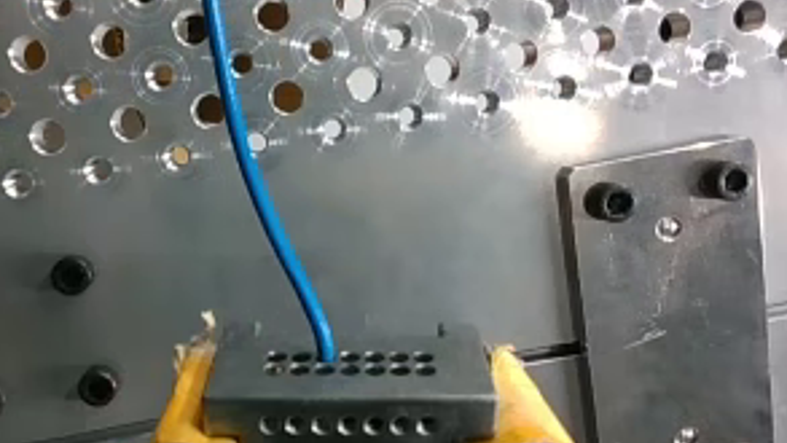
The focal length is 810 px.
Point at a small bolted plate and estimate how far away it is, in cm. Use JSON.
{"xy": [667, 264], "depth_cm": 21.5}
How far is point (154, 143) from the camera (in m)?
0.204
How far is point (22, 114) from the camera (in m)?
0.200
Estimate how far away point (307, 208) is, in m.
0.210
